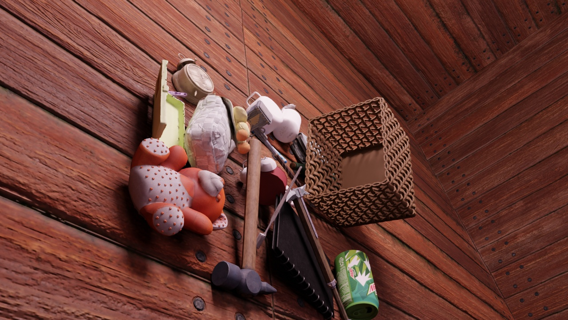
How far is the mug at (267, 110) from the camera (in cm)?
112.0
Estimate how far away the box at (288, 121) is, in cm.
121.9
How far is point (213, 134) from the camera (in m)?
0.740
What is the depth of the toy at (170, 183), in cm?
65.5
